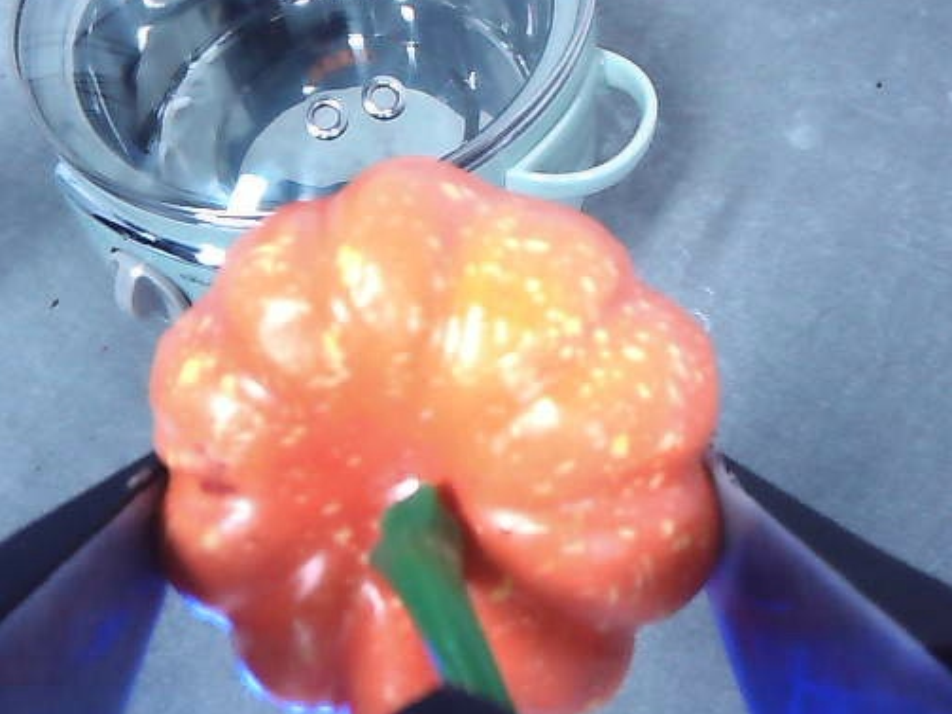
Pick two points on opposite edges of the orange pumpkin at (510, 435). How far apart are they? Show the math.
Physical span ≈ 7.2 cm
Edge pixels: (165, 464), (714, 418)
Apparent span = √((714 - 165)² + (464 - 418)²) = 551 px
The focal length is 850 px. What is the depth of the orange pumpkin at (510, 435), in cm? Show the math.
Distance from the camera = focal length × physical span / apparent span = 850 × 7.2 / 551 = 11.1 cm
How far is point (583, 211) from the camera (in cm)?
45.7
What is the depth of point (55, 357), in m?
0.440
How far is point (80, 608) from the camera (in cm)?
10.3
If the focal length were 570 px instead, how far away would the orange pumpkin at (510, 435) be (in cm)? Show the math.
Distance from the camera = focal length × physical span / apparent span = 570 × 7.2 / 551 = 7.4 cm
